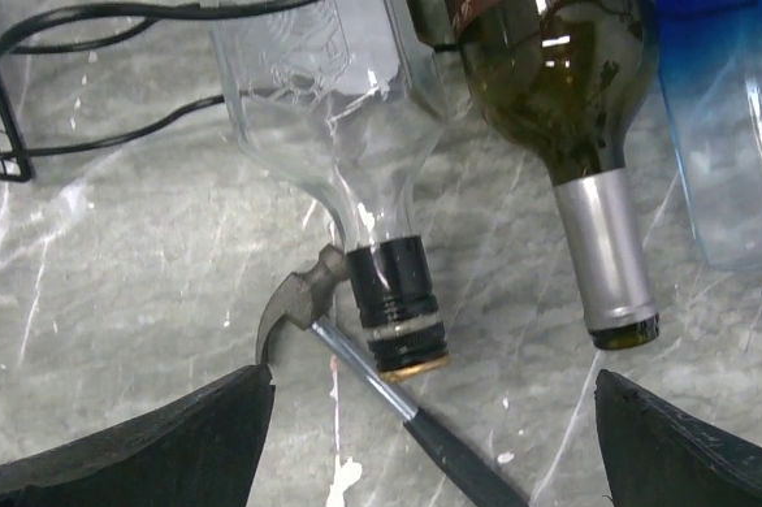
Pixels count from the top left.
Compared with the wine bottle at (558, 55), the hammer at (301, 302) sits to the left in the photo.
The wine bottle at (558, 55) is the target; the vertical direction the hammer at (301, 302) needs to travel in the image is up.
